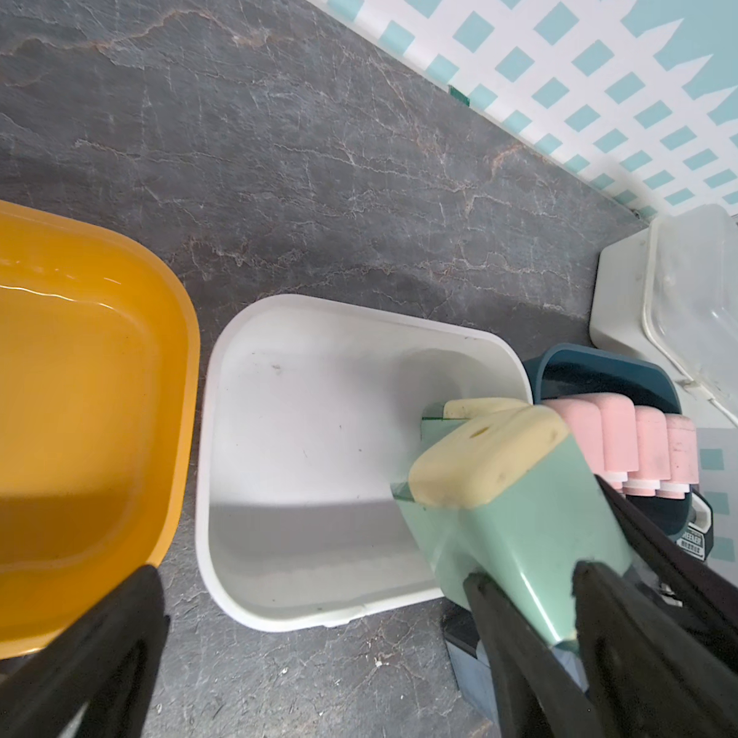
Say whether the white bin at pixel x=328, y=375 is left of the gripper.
yep
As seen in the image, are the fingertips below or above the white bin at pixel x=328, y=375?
below
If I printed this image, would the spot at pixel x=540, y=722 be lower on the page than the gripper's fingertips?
yep
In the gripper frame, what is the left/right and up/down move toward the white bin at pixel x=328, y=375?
left 26 mm, then down 60 mm
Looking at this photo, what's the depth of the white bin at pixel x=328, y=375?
305 mm
